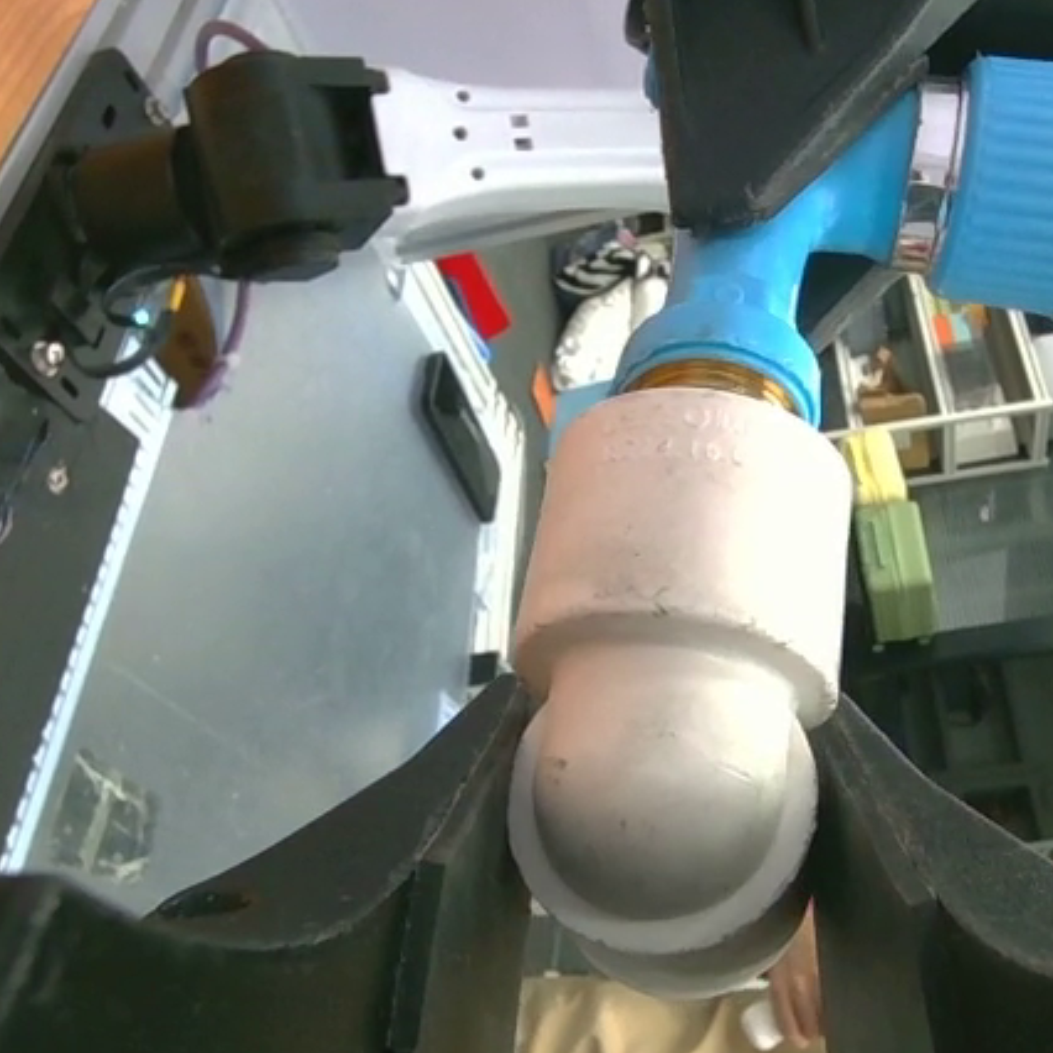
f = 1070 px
**How broad is the white fitting at 680,616? [centimeters]**
3.3 centimetres

**What does the white fitting at 680,616 measure lengthwise? [centimeters]**
6.5 centimetres

